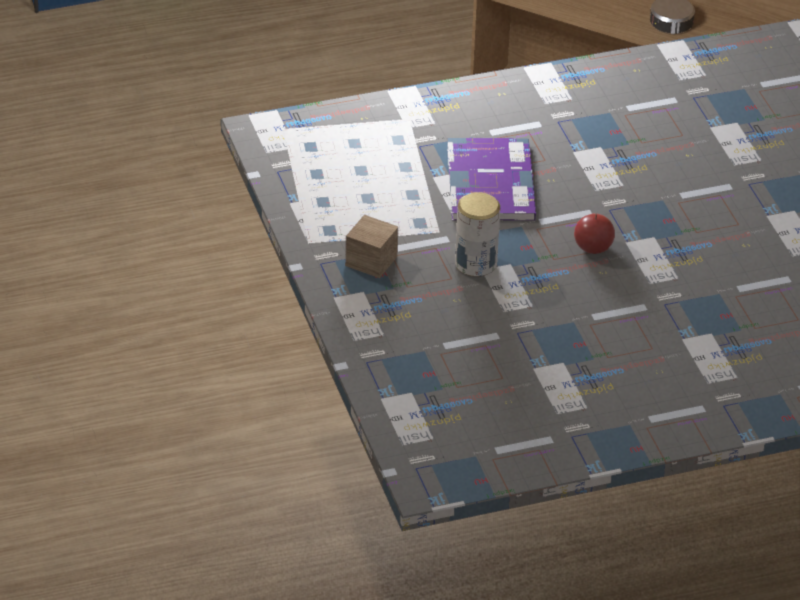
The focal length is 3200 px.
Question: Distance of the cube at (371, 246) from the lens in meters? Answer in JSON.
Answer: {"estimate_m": 4.95}

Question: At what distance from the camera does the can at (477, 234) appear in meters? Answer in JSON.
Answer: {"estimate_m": 4.93}

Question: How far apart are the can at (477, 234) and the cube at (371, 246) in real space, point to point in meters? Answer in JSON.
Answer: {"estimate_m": 0.17}

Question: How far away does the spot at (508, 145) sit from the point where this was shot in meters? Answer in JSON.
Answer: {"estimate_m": 5.22}

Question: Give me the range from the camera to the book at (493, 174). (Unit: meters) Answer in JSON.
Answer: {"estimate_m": 5.16}

